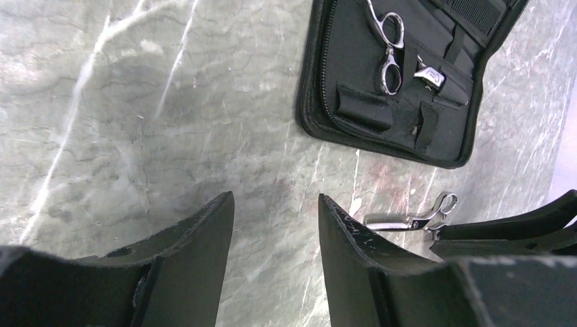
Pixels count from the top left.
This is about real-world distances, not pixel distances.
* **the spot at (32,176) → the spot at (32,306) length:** 102 mm
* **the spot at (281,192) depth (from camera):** 184 mm
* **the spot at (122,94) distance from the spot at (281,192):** 101 mm
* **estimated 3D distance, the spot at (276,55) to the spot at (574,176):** 725 mm
